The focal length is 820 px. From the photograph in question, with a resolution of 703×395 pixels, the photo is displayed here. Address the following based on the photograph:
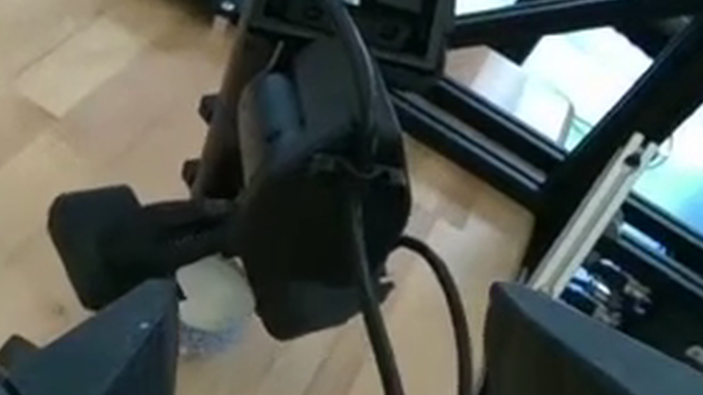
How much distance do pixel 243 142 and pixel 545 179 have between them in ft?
1.397

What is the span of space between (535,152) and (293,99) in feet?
1.454

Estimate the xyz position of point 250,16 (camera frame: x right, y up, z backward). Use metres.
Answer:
(-0.039, 0.069, -0.304)

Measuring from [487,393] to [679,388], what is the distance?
48.7 centimetres

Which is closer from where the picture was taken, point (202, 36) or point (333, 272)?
point (333, 272)

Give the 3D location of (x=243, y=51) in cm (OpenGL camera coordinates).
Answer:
(-4.6, 6.2, -34.0)

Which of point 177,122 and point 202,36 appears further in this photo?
point 202,36

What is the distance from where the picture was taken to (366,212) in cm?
29.8

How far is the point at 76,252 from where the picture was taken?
356 millimetres

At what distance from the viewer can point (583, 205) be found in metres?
0.616

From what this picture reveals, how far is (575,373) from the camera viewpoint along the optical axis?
84 mm

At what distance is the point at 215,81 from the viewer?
0.631 meters

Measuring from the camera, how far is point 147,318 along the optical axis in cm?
8.9

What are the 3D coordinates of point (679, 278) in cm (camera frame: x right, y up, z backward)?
(25.7, -6.3, -68.3)

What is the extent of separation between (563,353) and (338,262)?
0.231 metres

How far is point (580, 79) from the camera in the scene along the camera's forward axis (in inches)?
32.88

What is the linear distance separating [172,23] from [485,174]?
28.4cm

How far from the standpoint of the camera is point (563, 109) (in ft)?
2.579

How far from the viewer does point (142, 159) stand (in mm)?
550

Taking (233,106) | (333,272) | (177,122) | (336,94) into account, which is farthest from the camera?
(177,122)

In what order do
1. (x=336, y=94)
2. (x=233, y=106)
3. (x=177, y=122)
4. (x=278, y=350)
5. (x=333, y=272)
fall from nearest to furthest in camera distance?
(x=336, y=94)
(x=333, y=272)
(x=233, y=106)
(x=278, y=350)
(x=177, y=122)

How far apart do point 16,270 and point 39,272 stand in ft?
0.043
